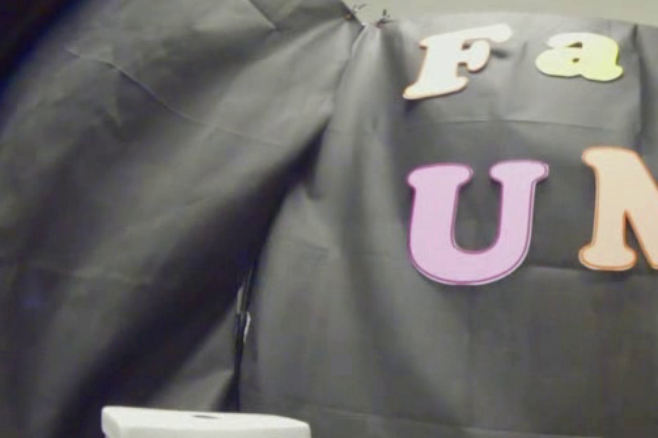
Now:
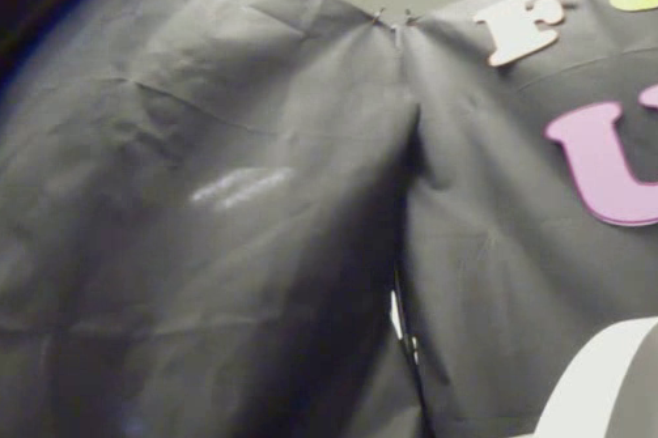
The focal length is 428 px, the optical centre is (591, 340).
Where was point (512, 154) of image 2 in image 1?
[378, 186]
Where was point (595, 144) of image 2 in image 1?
[438, 201]
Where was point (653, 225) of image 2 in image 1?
[450, 286]
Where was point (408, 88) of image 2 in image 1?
[332, 97]
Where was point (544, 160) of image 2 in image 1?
[398, 200]
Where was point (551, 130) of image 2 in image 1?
[412, 176]
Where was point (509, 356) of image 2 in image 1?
[307, 354]
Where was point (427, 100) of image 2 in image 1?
[341, 112]
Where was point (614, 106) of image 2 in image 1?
[467, 171]
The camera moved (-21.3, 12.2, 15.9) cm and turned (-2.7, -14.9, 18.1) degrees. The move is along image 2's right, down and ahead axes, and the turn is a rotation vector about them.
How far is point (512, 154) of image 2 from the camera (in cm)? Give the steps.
Same point in image 1: (378, 186)
Lens distortion: too large to triangulate
Depth by eye ~ 77.9 cm
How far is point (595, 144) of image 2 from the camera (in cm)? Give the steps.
Same point in image 1: (438, 201)
Lens distortion: too large to triangulate
Depth by eye ~ 73.8 cm
